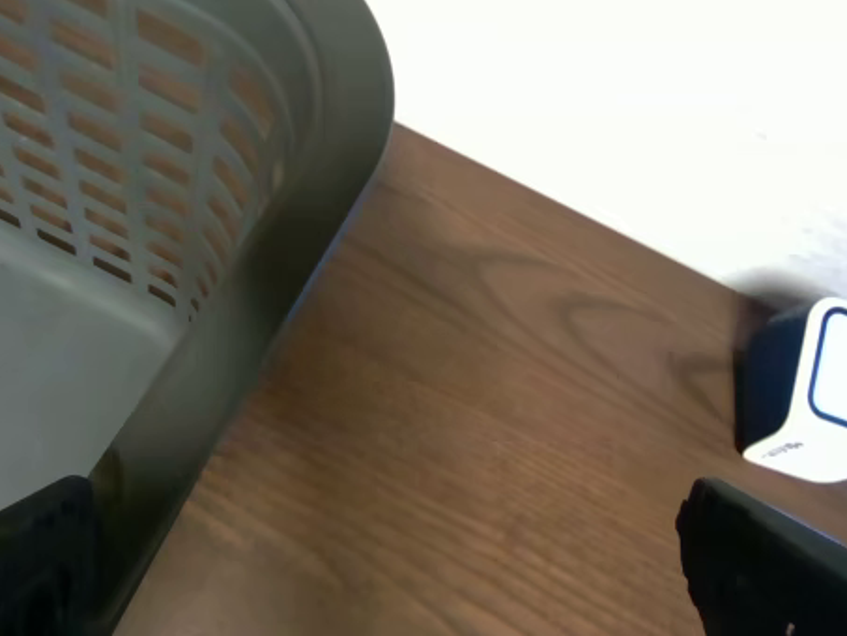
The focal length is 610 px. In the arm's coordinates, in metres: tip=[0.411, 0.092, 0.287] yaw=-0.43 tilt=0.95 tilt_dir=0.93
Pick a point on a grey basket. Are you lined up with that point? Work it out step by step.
Grey basket: at (85, 131)
Going straight down, the gripper lands at: (235, 576)
Gap right in the picture ~ -0.094 m
Gap up in the picture ~ 0.167 m
Picture right, in the arm's axes = (cos(yaw), sin(yaw)) = (cos(-0.43), sin(-0.43)) = (0.909, -0.417)
Picture up, in the arm's axes = (-sin(yaw), cos(yaw)) = (0.417, 0.909)
Move = gap right * picture right + gap up * picture up = -0.094 * (0.909, -0.417) + 0.167 * (0.417, 0.909) = (-0.016, 0.191) m
Target = tip + move = (0.411, 0.092) + (-0.016, 0.191) = (0.395, 0.283) m
Length of the move = sqrt((-0.016)**2 + 0.191**2) = 0.192 m
Lined up (within 0.02 m)? 0.192 >= 0.02, so no
